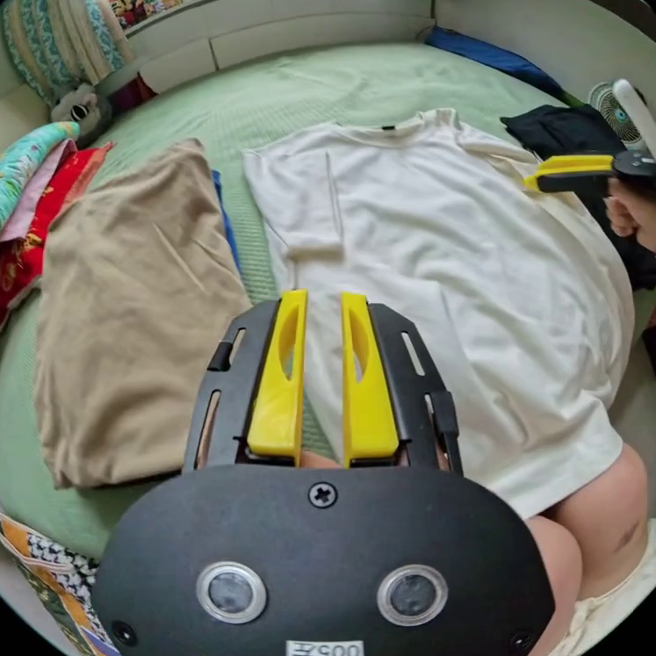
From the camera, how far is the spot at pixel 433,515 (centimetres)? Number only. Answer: 4.5
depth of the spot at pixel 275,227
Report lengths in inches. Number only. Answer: 11.3
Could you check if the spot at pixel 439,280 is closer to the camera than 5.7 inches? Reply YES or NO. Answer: NO
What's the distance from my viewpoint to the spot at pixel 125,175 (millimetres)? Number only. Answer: 220
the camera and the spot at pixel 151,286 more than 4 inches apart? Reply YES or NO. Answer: YES
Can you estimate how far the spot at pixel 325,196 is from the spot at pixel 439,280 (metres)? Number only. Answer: 0.185
